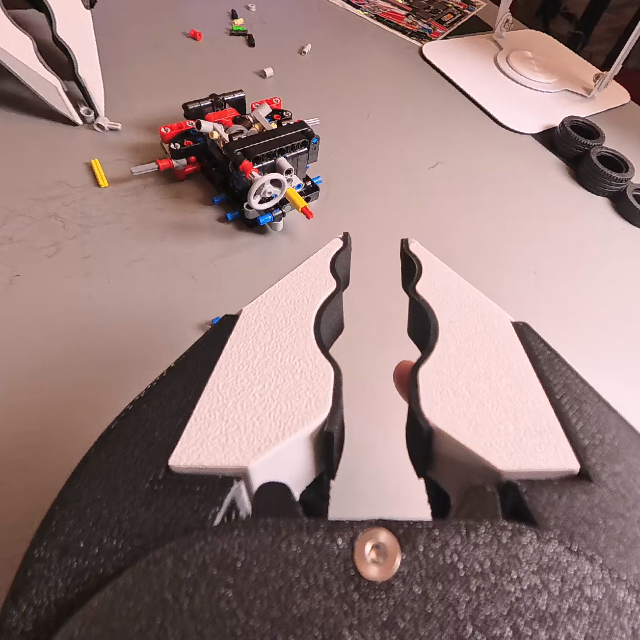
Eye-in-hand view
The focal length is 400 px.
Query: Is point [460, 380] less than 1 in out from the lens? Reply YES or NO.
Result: NO
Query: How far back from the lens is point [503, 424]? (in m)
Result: 0.07 m
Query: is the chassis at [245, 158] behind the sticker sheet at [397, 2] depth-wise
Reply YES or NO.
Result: NO
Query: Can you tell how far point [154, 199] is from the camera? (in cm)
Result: 26 cm
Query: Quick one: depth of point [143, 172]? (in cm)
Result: 25 cm
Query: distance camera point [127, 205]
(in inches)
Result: 10 in
